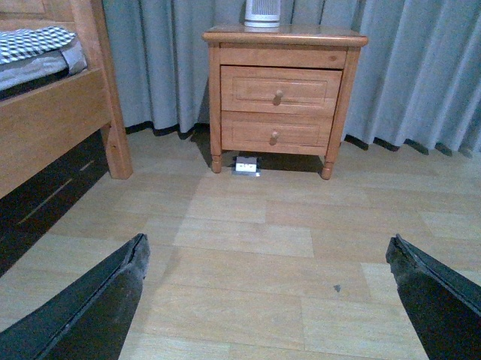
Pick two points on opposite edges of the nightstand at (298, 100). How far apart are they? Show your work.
Physical span ≈ 43.2 cm
Edge pixels: (209, 95), (348, 104)
Span in pixels = √((348 − 209)² + (104 − 95)²) = 139 px
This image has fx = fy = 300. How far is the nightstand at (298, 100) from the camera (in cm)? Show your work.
Depth = focal length × physical span / span in pixels = 300 × 43.2 / 139 = 93.2 cm
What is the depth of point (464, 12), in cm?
103.2
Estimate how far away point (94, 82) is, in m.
0.831
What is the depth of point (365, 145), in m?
1.377
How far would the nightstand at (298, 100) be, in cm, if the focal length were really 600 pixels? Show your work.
Depth = focal length × physical span / span in pixels = 600 × 43.2 / 139 = 186.5 cm
